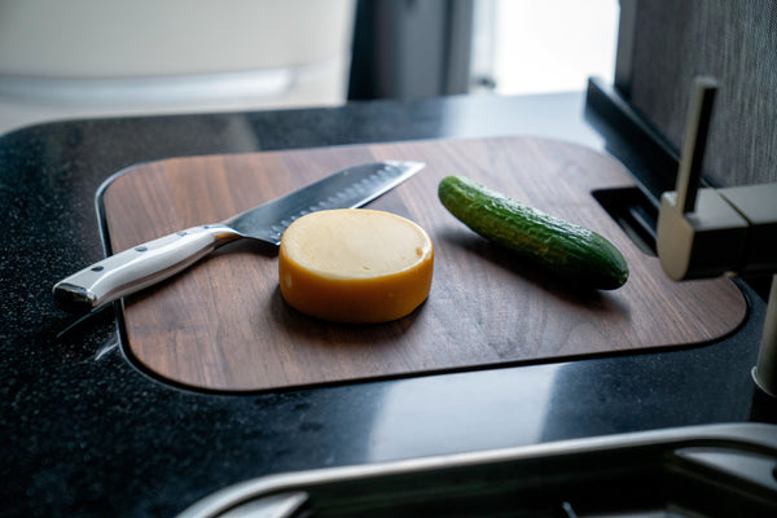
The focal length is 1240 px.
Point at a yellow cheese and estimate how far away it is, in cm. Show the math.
Position in the image: (355, 266)
Opposite edges: (279, 263), (431, 268)
Span in pixels = √((431 - 279)² + (268 - 263)²) = 152 px
Real span ≈ 9.5 cm
Depth = focal length × real span / span in pixels = 1240 × 9.5 / 152 = 77.5 cm
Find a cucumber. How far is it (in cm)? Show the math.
Position in the image: (535, 235)
Opposite edges: (438, 188), (627, 279)
Span in pixels = √((627 - 438)² + (279 - 188)²) = 210 px
Real span ≈ 13.7 cm
Depth = focal length × real span / span in pixels = 1240 × 13.7 / 210 = 80.9 cm
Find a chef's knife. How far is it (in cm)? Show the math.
Position in the image: (222, 233)
Opposite edges: (56, 301), (421, 163)
Span in pixels = √((421 - 56)² + (301 - 163)²) = 390 px
Real span ≈ 26.0 cm
Depth = focal length × real span / span in pixels = 1240 × 26.0 / 390 = 82.7 cm
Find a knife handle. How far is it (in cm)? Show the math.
Position in the image: (139, 267)
Opposite edges: (56, 301), (233, 229)
Span in pixels = √((233 - 56)² + (301 - 229)²) = 191 px
Real span ≈ 12.1 cm
Depth = focal length × real span / span in pixels = 1240 × 12.1 / 191 = 78.6 cm
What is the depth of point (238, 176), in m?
0.955
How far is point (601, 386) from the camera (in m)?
0.724
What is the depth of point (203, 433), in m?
0.690
